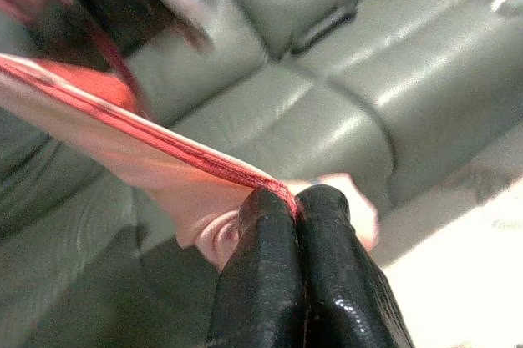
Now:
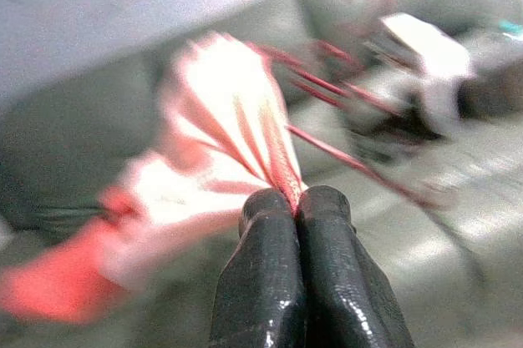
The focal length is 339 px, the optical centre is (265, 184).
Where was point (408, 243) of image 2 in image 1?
[326, 126]
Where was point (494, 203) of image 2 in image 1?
[402, 69]
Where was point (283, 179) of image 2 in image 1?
moved
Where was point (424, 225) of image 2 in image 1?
[340, 106]
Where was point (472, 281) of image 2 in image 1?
[390, 149]
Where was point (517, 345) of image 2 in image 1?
[439, 202]
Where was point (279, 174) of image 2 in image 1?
moved
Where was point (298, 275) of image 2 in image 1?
on the gripper
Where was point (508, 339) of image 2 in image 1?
[431, 198]
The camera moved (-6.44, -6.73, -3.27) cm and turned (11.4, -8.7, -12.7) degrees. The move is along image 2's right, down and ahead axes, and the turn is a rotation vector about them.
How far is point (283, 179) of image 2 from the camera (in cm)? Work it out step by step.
In image 1: it moved, so can't triangulate
Estimated depth ≈ 11.0 cm
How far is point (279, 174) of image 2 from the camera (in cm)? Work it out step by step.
In image 1: it moved, so can't triangulate
Estimated depth ≈ 11.3 cm
